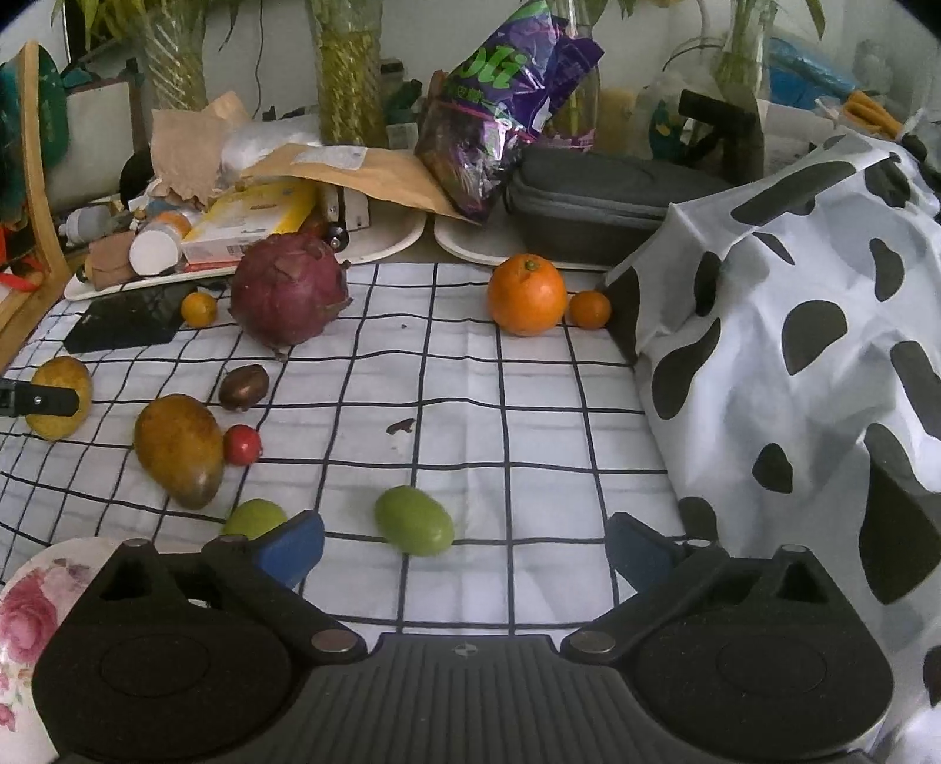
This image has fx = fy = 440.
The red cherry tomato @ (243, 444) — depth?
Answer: 21.3 cm.
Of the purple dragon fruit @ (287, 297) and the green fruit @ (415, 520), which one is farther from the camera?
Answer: The purple dragon fruit.
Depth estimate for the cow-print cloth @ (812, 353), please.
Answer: 18.5 cm.
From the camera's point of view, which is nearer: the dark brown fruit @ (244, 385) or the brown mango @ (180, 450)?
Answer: The brown mango.
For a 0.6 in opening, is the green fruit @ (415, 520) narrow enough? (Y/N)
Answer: N.
